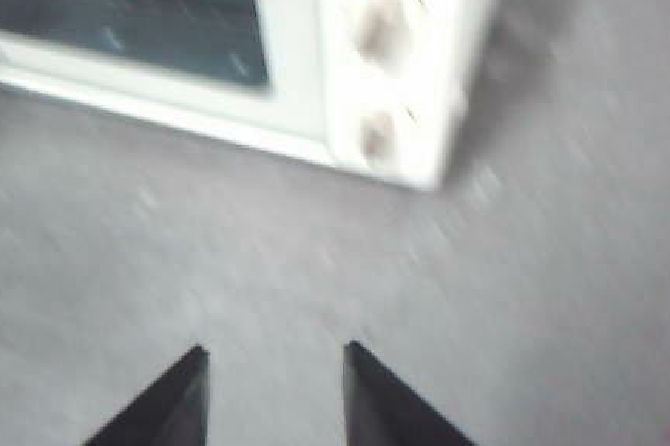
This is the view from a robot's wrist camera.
**Question:** pointing at the oven located at x=232, y=0: required horizontal and vertical move
[a] 2.1 centimetres right / 3.8 centimetres up [b] 2.1 centimetres left / 3.8 centimetres up [c] 2.1 centimetres right / 3.8 centimetres down [d] 2.1 centimetres left / 3.8 centimetres down
**Answer:** [b] 2.1 centimetres left / 3.8 centimetres up

**Question:** How far forward until the jaws are level with the oven located at x=232, y=0?
[a] 125.3 centimetres [b] 273.0 centimetres [c] 26.4 centimetres [d] 57.5 centimetres
**Answer:** [c] 26.4 centimetres

